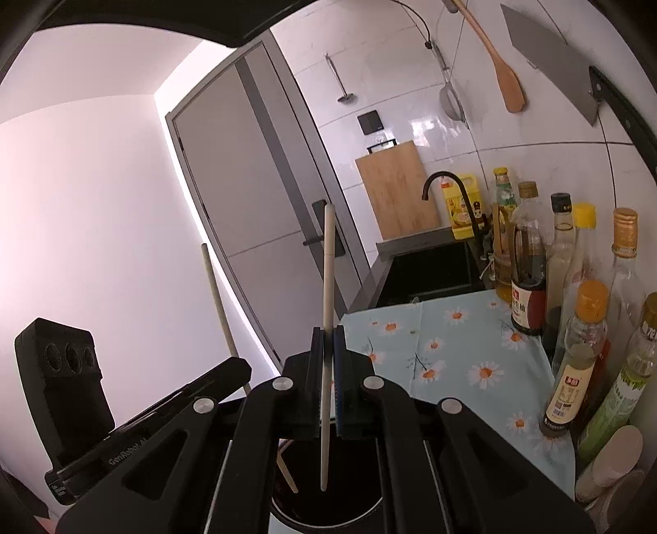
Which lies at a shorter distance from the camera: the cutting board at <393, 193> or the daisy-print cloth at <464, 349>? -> the daisy-print cloth
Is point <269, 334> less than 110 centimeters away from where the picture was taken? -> no
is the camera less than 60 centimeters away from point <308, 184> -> no
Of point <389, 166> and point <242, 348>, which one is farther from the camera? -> point <242, 348>
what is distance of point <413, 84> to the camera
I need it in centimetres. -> 72.8 centimeters
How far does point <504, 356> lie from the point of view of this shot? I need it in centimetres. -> 32.4 centimeters
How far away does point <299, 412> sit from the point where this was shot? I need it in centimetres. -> 6.9 centimeters
